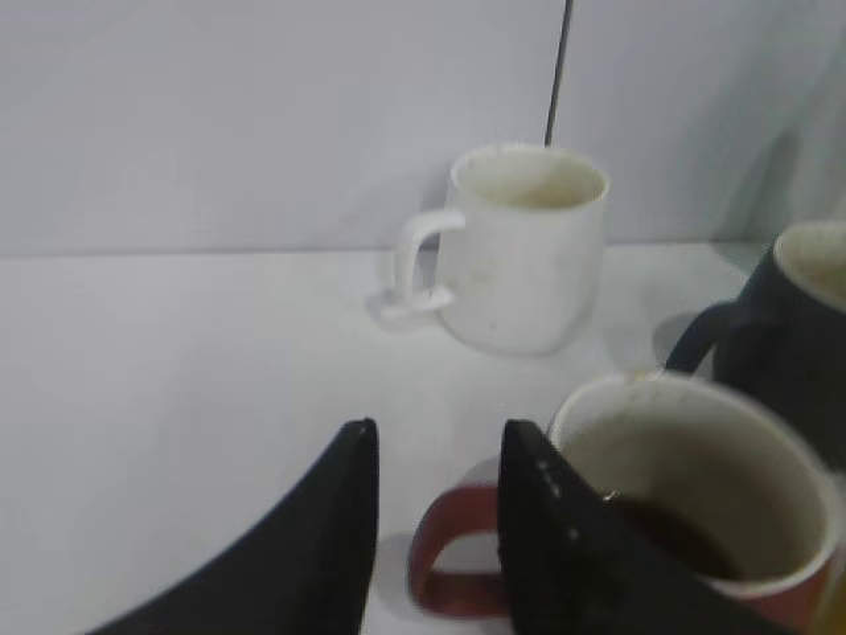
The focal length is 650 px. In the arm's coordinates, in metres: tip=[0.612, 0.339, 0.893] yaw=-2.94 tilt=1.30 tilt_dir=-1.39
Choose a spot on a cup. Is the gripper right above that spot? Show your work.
Cup: pixel (670, 442)
Where the gripper would land: below the image
Gap right in the image ≈ 0.088 m
Gap up in the image ≈ 0.078 m
Image right, in the arm's axes = (cos(yaw), sin(yaw)) = (cos(-2.94), sin(-2.94)) = (-0.980, -0.200)
Image up, in the arm's axes = (-sin(yaw), cos(yaw)) = (0.200, -0.980)
Move = gap right × image right + gap up × image up = 0.088 × (-0.980, -0.200) + 0.078 × (0.200, -0.980) = (-0.071, -0.094) m
Target = tip + move = (0.612, 0.339) + (-0.071, -0.094) = (0.541, 0.245) m
Distance to move = √((-0.071)² + (-0.094)²) = 0.118 m
Lined up (within 0.02 m)? 0.118 ≥ 0.02, so no
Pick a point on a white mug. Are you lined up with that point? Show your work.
White mug: pixel (518, 225)
Where the gripper would land: below the image
Gap right in the image ≈ 0.045 m
Gap up in the image ≈ 0.190 m
Image right, in the arm's axes = (cos(yaw), sin(yaw)) = (cos(-2.94), sin(-2.94)) = (-0.980, -0.200)
Image up, in the arm's axes = (-sin(yaw), cos(yaw)) = (0.200, -0.980)
Move = gap right × image right + gap up × image up = 0.045 × (-0.980, -0.200) + 0.190 × (0.200, -0.980) = (-0.006, -0.195) m
Target = tip + move = (0.612, 0.339) + (-0.006, -0.195) = (0.606, 0.144) m
Distance to move = √((-0.006)² + (-0.195)²) = 0.195 m
Lined up (within 0.02 m)? 0.195 ≥ 0.02, so no
